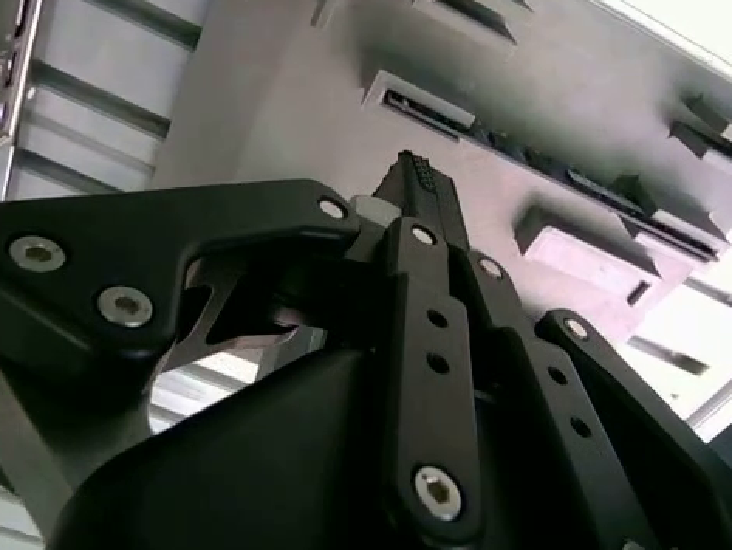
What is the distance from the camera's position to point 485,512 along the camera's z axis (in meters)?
0.068

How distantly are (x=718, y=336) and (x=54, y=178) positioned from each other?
11.98 inches

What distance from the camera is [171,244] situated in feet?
0.293

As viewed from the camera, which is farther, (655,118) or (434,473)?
(655,118)

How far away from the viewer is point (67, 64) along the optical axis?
8.85 inches

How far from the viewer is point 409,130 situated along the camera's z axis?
0.741 ft

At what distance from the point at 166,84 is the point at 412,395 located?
19.1 cm

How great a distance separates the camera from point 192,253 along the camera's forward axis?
90 mm

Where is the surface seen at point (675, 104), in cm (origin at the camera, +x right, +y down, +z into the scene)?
(11.2, -6.1, 21.5)

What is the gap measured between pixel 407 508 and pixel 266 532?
1.4 centimetres

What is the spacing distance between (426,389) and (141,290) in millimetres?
39

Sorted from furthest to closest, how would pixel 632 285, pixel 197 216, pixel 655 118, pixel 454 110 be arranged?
pixel 632 285 > pixel 655 118 > pixel 454 110 > pixel 197 216

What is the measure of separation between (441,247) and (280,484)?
0.069 m

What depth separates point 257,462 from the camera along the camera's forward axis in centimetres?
6.9

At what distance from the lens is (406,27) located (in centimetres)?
20.4

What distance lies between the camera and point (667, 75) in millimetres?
210

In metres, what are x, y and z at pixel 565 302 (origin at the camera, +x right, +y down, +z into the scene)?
(0.087, 0.012, 0.269)

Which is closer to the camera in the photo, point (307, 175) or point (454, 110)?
point (454, 110)

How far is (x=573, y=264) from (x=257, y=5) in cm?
15.4

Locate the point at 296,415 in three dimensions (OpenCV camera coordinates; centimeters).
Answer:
(-0.9, 1.7, 7.7)

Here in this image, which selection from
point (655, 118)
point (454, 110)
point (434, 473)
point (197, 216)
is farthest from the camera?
point (655, 118)

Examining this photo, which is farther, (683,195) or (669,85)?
(683,195)

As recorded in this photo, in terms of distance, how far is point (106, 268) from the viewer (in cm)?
8.0
